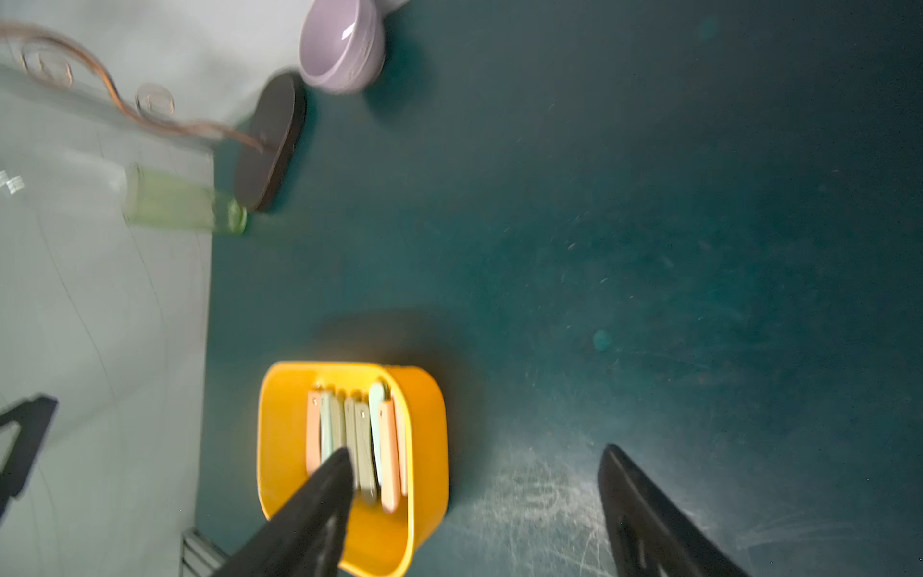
Prompt: Is the gap between the fingertips and the shallow yellow plastic storage box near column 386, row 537 smaller than 0.12 m? Answer yes or no.
Response: No.

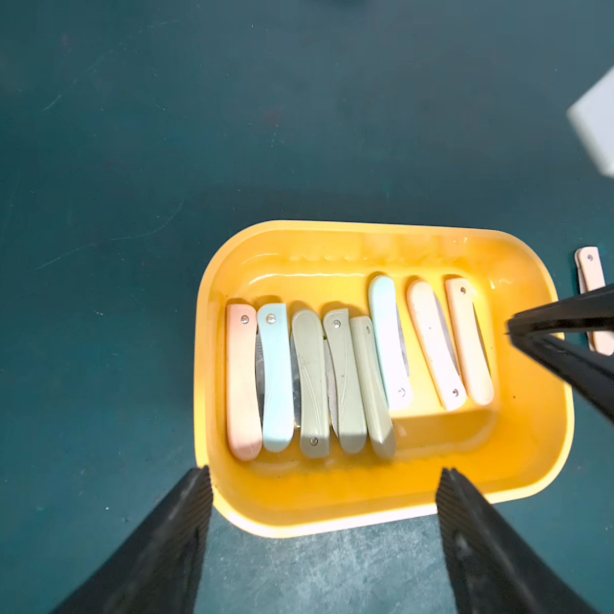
Prompt: Is the gap between the fingertips and the storage box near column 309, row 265 smaller than 0.4 m? Answer yes or no.
Response: Yes.

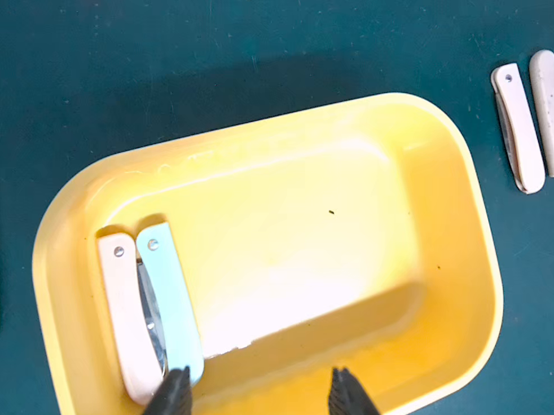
Prompt: Is the gap between the fingertips and the shallow yellow plastic storage box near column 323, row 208 smaller than 0.11 m? Answer yes or no.
Response: No.

